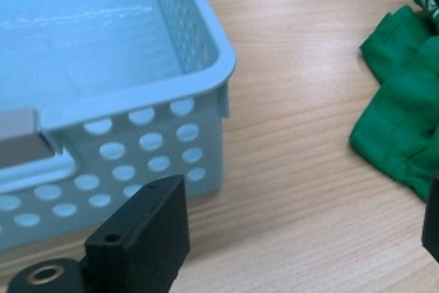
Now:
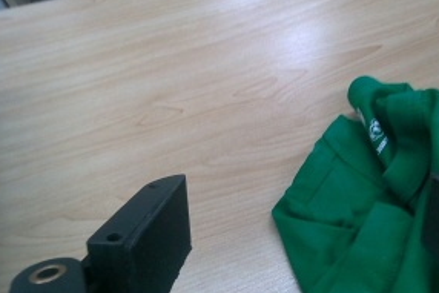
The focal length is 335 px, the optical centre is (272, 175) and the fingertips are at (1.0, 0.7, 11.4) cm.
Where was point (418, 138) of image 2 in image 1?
out of view
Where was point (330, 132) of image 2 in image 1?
[396, 14]
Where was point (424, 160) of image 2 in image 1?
out of view
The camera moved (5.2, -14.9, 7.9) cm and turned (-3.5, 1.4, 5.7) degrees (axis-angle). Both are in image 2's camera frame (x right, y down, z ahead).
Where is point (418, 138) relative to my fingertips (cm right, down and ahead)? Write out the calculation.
In image 1: out of view, so can't triangulate
Estimated depth ≈ 17.6 cm
Right of the camera = (x - centre x) · depth / focal length = (418 - 272) · 17.6 / 335 = 7.7 cm
Down from the camera = (y - centre y) · depth / focal length = (138 - 175) · 17.6 / 335 = -1.9 cm
Offset = (right, down, depth) - fingertips = (7.7, -1.9, 17.6) - (1.0, 0.7, 11.4) = (6.7, -2.6, 6.2) cm
If I closed now, would that point be between the fingertips? no
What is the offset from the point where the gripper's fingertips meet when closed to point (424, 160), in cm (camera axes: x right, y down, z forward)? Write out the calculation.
In image 1: out of view, so can't triangulate
Estimated depth ≈ 17.5 cm
Right of the camera = (x - centre x) · depth / focal length = (424 - 272) · 17.5 / 335 = 7.9 cm
Down from the camera = (y - centre y) · depth / focal length = (160 - 175) · 17.5 / 335 = -0.8 cm
Offset = (right, down, depth) - fingertips = (7.9, -0.8, 17.5) - (1.0, 0.7, 11.4) = (6.9, -1.5, 6.1) cm
If I closed now, would that point be between the fingertips? no
